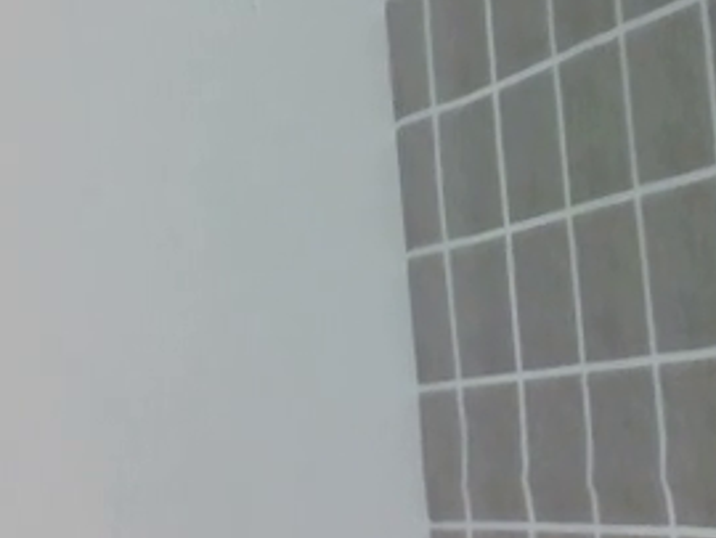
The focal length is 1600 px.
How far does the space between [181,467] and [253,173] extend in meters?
0.083

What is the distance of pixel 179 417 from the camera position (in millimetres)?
430

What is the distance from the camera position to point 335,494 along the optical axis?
44.6cm

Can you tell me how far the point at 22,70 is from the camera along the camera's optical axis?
1.414ft

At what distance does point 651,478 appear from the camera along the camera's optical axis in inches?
14.37

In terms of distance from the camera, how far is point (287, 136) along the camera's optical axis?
0.458 meters

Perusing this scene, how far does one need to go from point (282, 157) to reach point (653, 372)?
0.140 metres

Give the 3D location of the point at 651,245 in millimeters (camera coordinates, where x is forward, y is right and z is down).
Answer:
(363, 67, -5)

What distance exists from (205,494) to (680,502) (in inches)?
5.25

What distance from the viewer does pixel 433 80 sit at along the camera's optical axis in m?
0.456

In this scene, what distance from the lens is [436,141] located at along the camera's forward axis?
1.491 ft

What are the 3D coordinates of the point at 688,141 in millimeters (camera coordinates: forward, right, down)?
(350, 73, -28)

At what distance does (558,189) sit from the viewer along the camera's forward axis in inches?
15.69

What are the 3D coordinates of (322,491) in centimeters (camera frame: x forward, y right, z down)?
(44.4, -0.9, 6.0)

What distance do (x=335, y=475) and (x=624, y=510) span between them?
9.9 centimetres

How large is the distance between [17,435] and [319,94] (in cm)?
12.8

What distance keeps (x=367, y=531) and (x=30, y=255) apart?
0.386 feet

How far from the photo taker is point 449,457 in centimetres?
45.2
